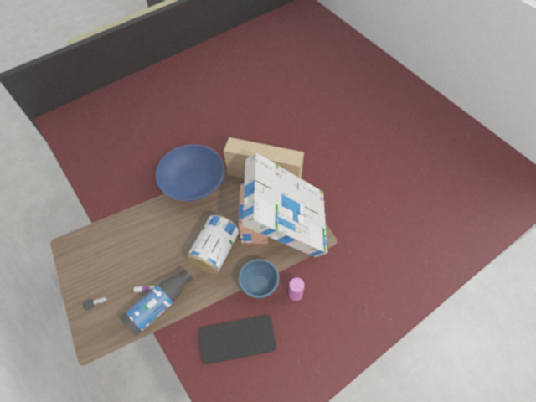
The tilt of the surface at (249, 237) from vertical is 0°.
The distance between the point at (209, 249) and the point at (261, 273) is 5.1 in.
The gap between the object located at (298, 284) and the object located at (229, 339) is 2.3 in.
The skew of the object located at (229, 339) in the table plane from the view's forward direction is 81°.
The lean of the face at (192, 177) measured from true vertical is 90°.
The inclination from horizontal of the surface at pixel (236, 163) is 90°.
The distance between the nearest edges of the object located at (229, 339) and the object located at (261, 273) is 1.4 in.
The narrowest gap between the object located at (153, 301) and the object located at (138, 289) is 0.4 in.
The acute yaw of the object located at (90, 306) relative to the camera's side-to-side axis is 17°.
